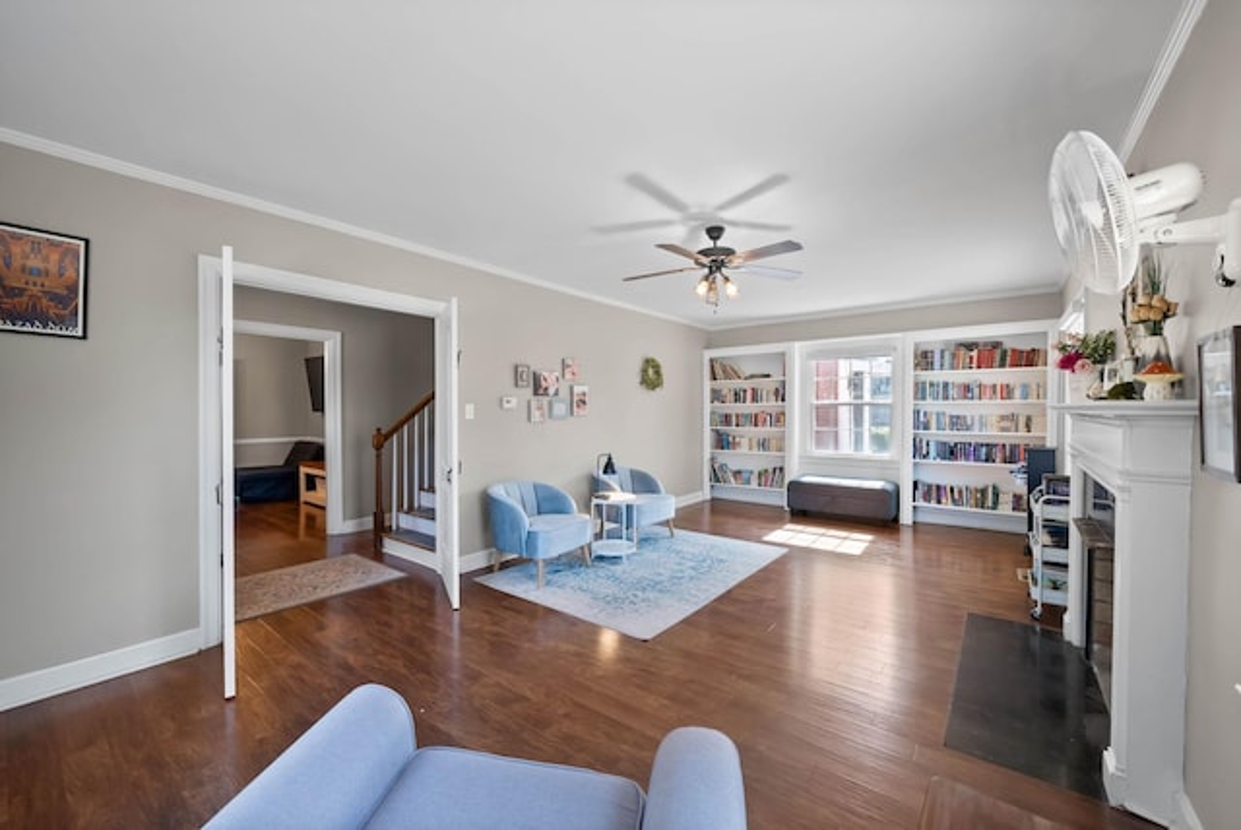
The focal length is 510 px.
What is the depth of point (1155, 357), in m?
1.760
